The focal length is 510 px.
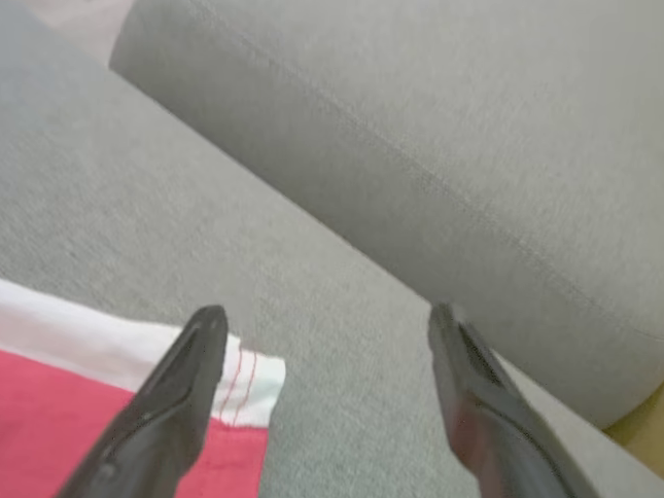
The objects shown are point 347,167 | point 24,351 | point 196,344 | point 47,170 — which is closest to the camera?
point 196,344

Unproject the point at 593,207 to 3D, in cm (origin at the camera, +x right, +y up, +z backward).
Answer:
(22.2, 3.5, -43.8)

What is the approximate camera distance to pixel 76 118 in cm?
24.6

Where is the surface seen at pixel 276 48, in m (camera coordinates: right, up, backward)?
(-0.043, 0.154, -0.399)

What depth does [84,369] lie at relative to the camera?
0.172 m

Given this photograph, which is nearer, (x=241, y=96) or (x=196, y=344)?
(x=196, y=344)

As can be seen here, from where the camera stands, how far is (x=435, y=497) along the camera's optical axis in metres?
0.205

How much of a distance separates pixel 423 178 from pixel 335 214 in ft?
0.244

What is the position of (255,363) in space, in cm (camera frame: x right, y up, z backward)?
(-2.9, -4.4, -19.2)

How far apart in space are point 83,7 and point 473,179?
2.578 ft

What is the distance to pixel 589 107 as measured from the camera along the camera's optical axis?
20.39 inches

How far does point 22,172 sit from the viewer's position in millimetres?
211

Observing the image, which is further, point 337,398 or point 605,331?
point 605,331

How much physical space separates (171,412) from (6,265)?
143 mm

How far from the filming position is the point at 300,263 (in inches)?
10.14

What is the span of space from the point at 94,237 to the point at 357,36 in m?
0.299

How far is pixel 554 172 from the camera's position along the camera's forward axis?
1.427 feet

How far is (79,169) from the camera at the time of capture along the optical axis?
22.6cm

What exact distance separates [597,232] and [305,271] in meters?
0.289

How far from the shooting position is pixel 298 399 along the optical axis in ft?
0.668

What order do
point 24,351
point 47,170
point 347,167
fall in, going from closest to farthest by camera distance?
1. point 24,351
2. point 47,170
3. point 347,167

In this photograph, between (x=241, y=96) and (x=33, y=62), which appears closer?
(x=33, y=62)

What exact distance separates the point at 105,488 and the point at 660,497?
339mm
